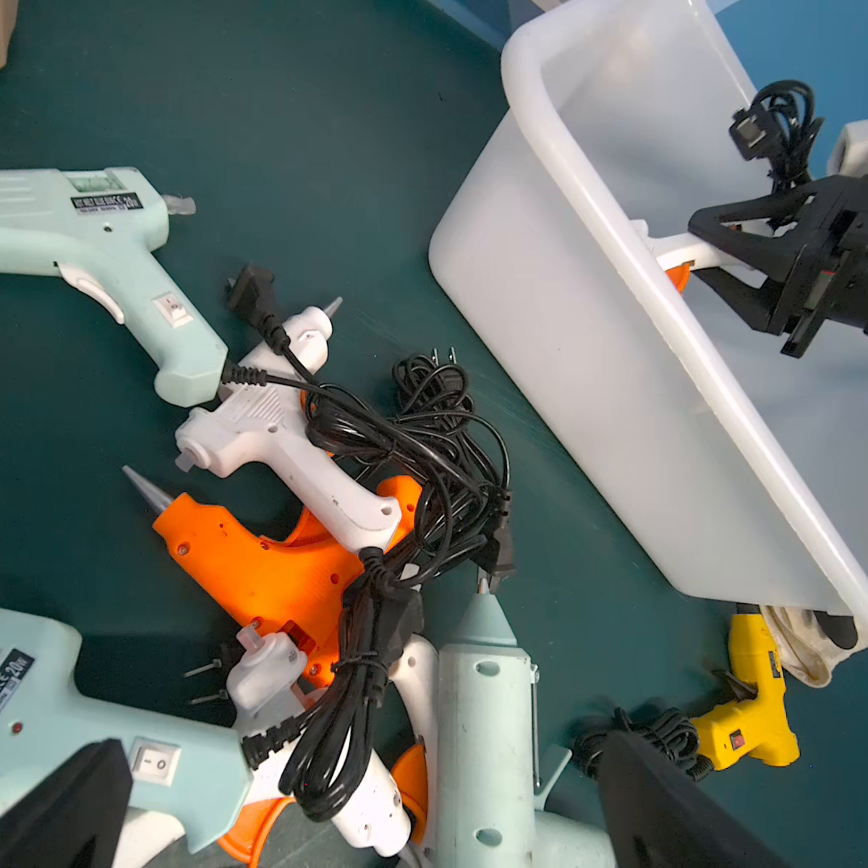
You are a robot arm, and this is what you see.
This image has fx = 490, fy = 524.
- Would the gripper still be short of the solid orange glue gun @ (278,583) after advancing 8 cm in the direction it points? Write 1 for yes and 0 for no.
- 1
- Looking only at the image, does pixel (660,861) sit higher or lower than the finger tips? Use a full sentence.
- In the image, pixel (660,861) appears lower than the finger tips.
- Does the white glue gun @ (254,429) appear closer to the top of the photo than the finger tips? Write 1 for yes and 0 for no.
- 1.
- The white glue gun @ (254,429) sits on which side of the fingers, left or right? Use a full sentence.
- From the hand's current position, the white glue gun @ (254,429) is to the left.
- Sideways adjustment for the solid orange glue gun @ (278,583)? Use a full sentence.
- To line the gripper up with the solid orange glue gun @ (278,583), it needs to move 3.8 cm to the left.
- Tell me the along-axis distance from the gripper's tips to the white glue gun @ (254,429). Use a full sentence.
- Measured along the approach axis, the fingertips are short of the white glue gun @ (254,429) by 13.4 cm.
